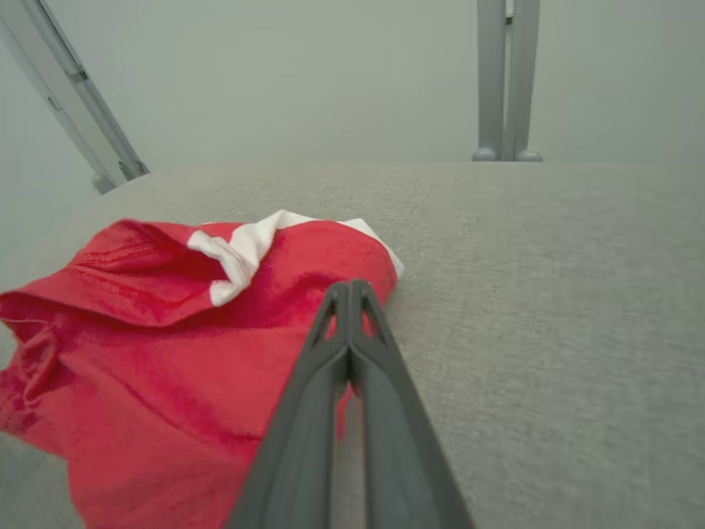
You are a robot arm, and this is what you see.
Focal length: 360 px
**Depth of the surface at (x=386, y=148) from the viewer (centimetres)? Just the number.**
68.8

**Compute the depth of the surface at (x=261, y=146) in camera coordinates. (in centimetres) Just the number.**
81.8

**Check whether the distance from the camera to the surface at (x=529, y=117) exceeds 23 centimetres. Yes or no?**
Yes.

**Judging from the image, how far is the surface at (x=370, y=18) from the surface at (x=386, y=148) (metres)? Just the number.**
0.213

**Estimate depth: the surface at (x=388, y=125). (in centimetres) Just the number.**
65.5

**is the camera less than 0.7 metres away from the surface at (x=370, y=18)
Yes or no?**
Yes.

